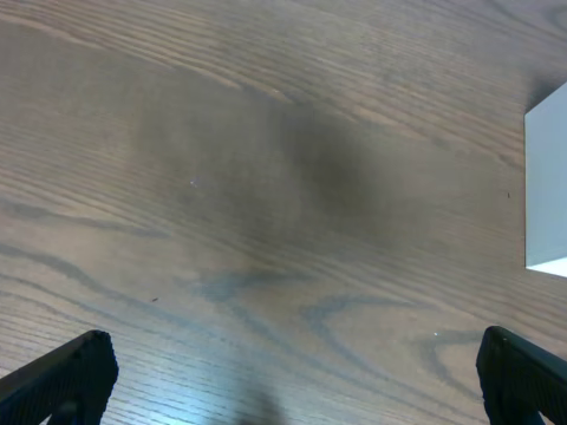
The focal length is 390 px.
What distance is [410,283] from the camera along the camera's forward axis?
37.6cm

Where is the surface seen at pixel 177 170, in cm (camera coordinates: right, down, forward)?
(-10.6, -4.2, 38.7)

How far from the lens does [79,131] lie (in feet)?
1.275

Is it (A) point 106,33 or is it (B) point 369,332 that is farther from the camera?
(A) point 106,33

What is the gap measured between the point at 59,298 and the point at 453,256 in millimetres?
377

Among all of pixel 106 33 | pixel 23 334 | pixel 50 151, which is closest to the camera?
pixel 23 334

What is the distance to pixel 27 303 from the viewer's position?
336 millimetres

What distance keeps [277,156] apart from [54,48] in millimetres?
267

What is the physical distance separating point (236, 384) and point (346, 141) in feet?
0.871

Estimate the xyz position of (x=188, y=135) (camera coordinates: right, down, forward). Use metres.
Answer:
(-0.098, -0.080, 0.399)

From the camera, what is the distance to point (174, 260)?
36.0 cm

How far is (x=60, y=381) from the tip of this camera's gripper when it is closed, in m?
0.048

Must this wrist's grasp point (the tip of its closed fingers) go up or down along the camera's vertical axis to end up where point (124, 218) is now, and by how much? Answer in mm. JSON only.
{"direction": "up", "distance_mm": 28}

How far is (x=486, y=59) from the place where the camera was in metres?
0.469

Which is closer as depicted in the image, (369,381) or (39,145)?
(369,381)

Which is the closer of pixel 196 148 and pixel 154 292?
pixel 154 292

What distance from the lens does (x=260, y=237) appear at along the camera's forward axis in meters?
0.375

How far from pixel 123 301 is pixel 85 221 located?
0.280ft

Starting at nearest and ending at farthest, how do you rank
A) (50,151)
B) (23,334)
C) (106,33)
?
1. (23,334)
2. (50,151)
3. (106,33)

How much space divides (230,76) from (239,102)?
34 millimetres

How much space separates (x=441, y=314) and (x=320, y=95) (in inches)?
10.39

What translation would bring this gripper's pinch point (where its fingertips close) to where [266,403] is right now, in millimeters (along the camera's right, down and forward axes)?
(-15, 132, 238)

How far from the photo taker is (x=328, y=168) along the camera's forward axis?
15.91 inches

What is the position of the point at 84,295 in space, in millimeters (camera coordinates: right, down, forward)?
(-178, 74, 343)

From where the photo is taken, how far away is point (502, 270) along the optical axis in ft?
1.277

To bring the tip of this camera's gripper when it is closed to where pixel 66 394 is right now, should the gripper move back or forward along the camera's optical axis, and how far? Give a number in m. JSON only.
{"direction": "back", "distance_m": 0.018}

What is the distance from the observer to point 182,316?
0.347 meters
